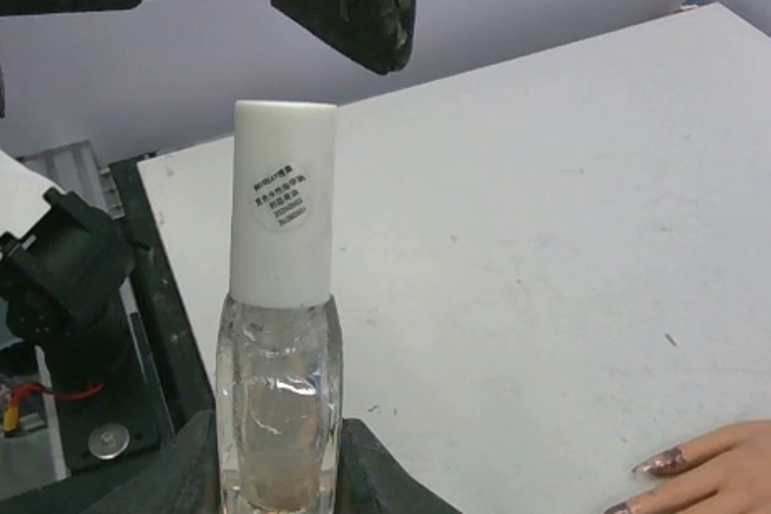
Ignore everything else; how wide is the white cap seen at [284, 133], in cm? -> About 1.4 cm across.
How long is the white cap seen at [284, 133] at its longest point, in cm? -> Probably 2.9 cm.
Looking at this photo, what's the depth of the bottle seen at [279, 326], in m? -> I'd say 0.109 m.
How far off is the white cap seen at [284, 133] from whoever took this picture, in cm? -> Looks like 10.0 cm.
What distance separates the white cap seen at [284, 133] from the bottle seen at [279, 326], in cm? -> About 2.8 cm.
